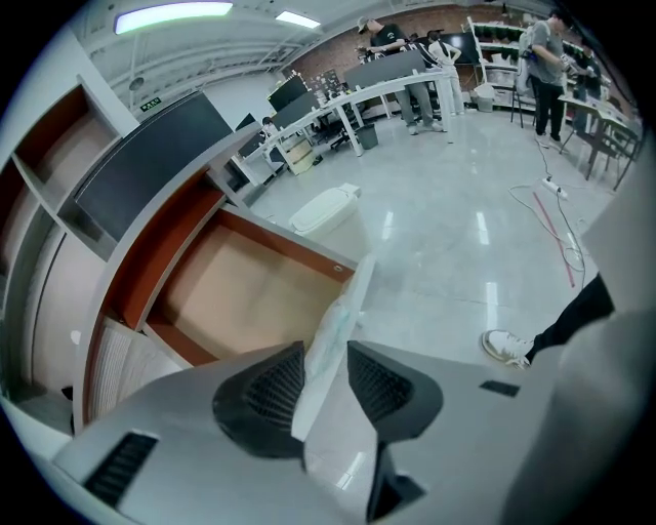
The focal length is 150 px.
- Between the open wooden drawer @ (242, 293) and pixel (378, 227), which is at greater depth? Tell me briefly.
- I'd go with pixel (378, 227).
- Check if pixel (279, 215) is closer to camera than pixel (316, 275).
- no
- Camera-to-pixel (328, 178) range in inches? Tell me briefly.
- Approximately 75.3 inches.
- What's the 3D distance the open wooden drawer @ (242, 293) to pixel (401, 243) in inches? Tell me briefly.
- It's about 34.4 inches.
